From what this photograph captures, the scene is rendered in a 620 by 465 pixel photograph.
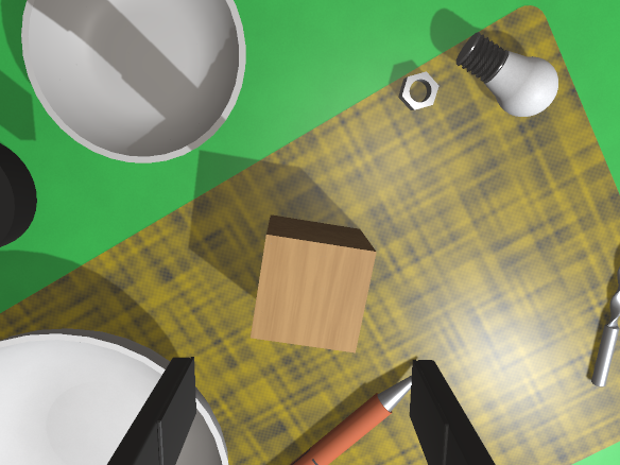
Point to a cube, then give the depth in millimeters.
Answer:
(312, 285), 209 millimeters

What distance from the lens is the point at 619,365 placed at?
11.00 inches

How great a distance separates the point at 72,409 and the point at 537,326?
26.8 centimetres

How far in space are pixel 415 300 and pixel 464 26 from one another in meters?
0.14

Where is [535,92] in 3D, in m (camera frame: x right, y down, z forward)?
(0.102, -0.063, 0.218)

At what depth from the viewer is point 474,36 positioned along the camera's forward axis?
0.22 m

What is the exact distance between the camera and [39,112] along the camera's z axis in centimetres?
23.5

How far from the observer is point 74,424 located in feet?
0.88

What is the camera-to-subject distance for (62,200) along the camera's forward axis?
245 millimetres

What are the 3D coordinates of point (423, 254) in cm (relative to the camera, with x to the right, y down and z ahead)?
(6.1, 1.2, 26.0)

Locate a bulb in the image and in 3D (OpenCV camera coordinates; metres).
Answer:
[511,75], at (0.092, -0.071, 0.219)

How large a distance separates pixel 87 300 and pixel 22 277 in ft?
0.12

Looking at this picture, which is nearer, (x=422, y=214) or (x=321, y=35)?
(x=321, y=35)

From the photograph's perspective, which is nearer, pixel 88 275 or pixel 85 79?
pixel 85 79

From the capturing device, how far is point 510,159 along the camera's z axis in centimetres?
25.1

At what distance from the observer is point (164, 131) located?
0.23 meters

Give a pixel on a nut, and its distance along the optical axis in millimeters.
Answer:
(429, 87), 236 millimeters

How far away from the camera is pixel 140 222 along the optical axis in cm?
24.9

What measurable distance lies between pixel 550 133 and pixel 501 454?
19.1 centimetres

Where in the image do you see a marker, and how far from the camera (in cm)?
(338, 440), 26.8 cm

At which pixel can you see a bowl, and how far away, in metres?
(135,64), 0.229 metres
